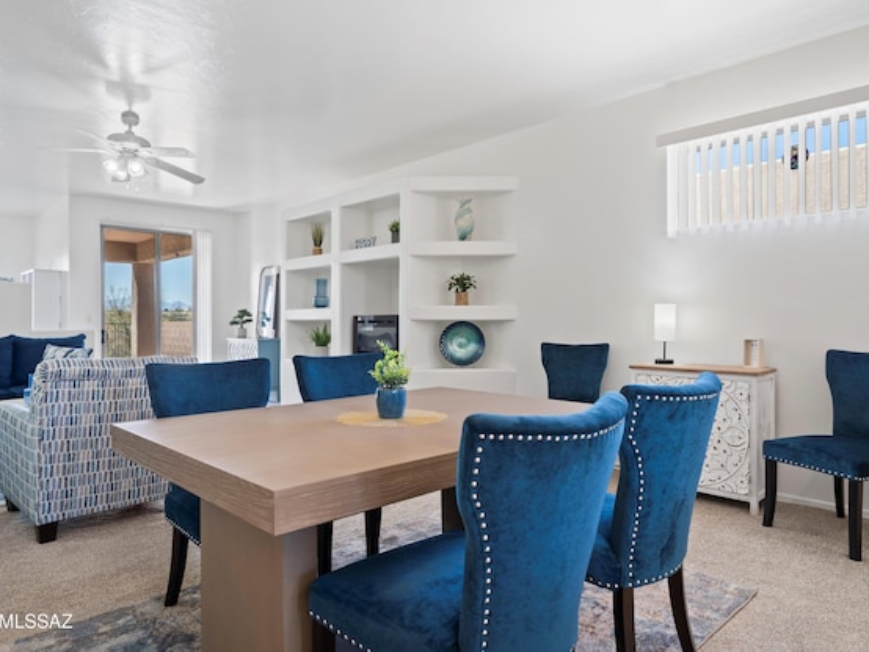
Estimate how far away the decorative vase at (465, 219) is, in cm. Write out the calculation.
Endpoints: (464, 198), (464, 241)
Real span ≈ 36.9 cm
Span in the image = 241 − 198 = 43 px
Focal length ≈ 600 px
Depth = focal length × real span / span in the image = 600 × 36.9 / 43 = 514.9 cm
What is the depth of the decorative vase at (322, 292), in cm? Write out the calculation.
Endpoints: (321, 277), (321, 308)
Real span ≈ 34.8 cm
Span in the image = 308 − 277 = 31 px
Depth = focal length × real span / span in the image = 600 × 34.8 / 31 = 673.5 cm
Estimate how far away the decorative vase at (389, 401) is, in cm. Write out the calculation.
Endpoints: (391, 388), (391, 419)
Real span ≈ 10.6 cm
Span in the image = 419 − 388 = 31 px
Depth = focal length × real span / span in the image = 600 × 10.6 / 31 = 205.2 cm
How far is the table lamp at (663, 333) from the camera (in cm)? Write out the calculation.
Endpoints: (665, 303), (665, 364)
Real span ≈ 39.0 cm
Span in the image = 364 − 303 = 61 px
Depth = focal length × real span / span in the image = 600 × 39.0 / 61 = 383.6 cm
